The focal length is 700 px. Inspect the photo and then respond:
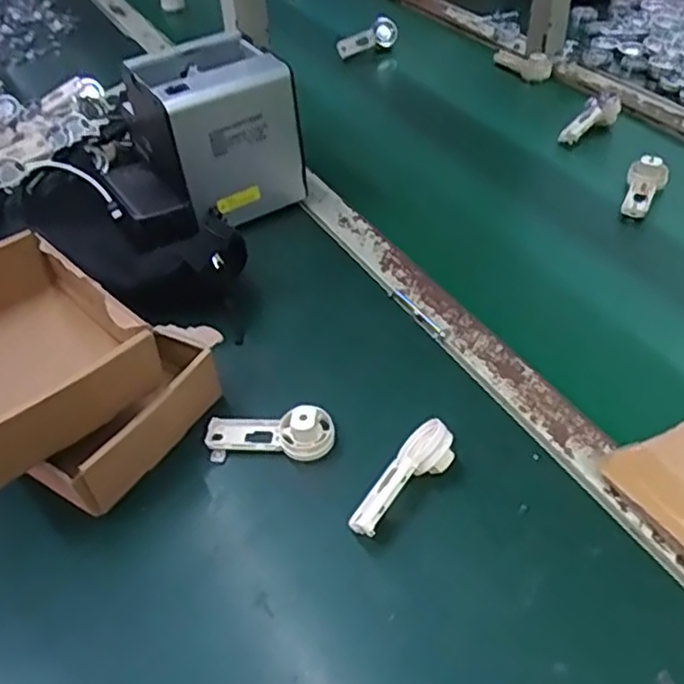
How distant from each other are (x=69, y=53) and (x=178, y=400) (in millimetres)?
1043

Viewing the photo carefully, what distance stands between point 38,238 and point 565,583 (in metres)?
0.447

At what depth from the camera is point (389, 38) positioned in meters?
1.100

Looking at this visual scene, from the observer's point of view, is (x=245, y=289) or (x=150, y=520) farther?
(x=245, y=289)

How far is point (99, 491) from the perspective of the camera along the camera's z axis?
1.538ft

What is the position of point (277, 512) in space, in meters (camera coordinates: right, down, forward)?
(-0.043, 0.114, 0.470)

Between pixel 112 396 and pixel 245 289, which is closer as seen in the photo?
pixel 112 396

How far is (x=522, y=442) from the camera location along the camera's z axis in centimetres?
50.3

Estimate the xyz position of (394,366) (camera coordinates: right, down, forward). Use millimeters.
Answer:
(42, 20, 563)

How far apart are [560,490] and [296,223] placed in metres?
0.398

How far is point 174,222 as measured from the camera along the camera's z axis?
2.193ft

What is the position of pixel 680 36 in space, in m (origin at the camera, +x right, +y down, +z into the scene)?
(0.472, -0.426, 0.978)

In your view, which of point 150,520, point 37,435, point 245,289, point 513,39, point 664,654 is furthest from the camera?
point 513,39

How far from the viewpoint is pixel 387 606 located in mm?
425

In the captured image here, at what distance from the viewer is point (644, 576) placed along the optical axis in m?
0.428

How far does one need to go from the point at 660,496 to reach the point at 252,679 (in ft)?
0.919

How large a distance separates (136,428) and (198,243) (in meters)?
0.192

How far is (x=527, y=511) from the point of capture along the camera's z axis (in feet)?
1.530

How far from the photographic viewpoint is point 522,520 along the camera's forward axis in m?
0.462

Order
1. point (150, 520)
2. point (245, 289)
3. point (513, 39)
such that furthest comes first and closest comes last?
point (513, 39) > point (245, 289) > point (150, 520)

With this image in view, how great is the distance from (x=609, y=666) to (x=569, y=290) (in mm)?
387

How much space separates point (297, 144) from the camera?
706mm

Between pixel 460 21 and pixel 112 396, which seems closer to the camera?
pixel 112 396
